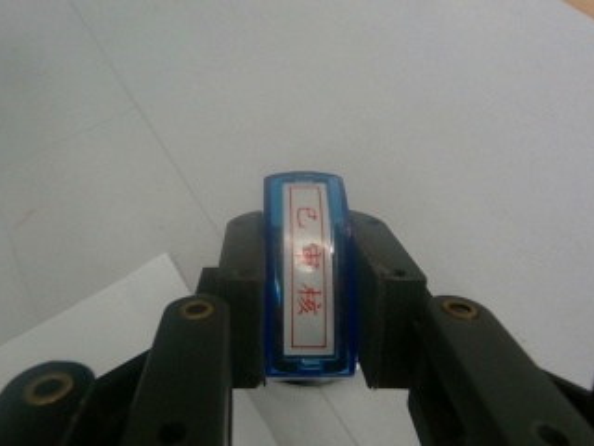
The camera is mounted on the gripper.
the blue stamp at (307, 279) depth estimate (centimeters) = 8.2
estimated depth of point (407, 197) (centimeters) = 21.9
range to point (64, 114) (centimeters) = 23.4
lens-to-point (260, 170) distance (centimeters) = 22.3
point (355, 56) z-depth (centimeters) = 26.9
